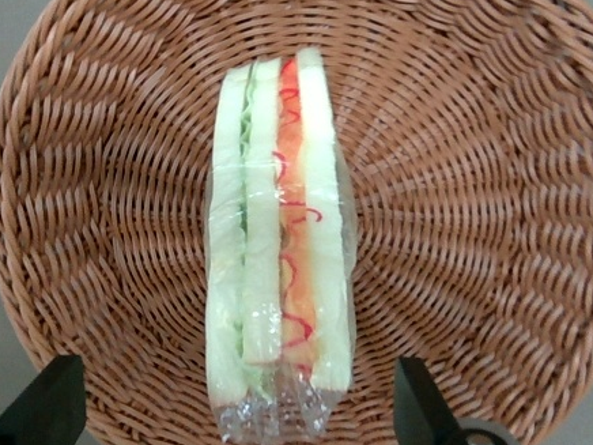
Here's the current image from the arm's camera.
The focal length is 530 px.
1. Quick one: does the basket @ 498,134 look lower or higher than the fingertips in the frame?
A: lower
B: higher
B
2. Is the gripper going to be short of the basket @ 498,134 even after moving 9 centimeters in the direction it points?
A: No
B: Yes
B
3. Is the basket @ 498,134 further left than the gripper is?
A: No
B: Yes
A
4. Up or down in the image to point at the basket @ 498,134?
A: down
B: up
B
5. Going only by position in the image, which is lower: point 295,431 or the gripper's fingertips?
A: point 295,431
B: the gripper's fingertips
A
